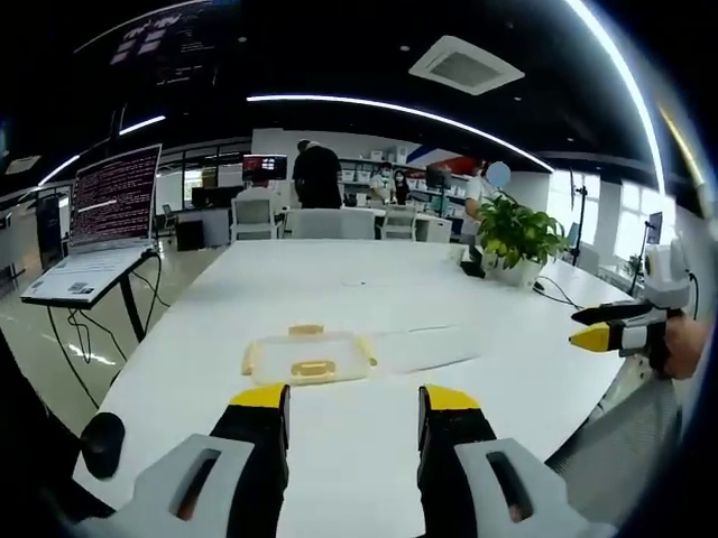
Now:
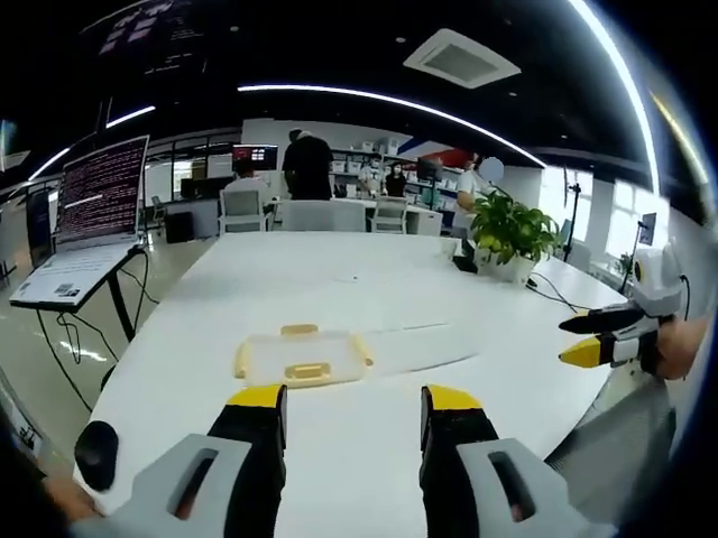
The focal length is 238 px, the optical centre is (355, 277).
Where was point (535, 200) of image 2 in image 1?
[543, 204]
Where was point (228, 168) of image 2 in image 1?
[238, 178]
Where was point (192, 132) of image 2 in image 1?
[203, 142]
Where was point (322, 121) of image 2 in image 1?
[331, 131]
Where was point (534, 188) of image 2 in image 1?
[542, 193]
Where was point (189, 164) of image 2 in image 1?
[199, 173]
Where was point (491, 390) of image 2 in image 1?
[494, 391]
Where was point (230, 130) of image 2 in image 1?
[240, 140]
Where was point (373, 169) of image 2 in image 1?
[383, 178]
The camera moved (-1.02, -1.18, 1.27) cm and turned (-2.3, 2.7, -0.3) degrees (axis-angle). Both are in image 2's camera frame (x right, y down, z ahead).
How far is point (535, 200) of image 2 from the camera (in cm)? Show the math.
In image 1: (543, 204)
Lens distortion: too large to triangulate
Depth by eye ≈ 493.2 cm
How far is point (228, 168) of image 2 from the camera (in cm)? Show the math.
In image 1: (238, 178)
Lens distortion: too large to triangulate
Depth by eye ≈ 487.6 cm
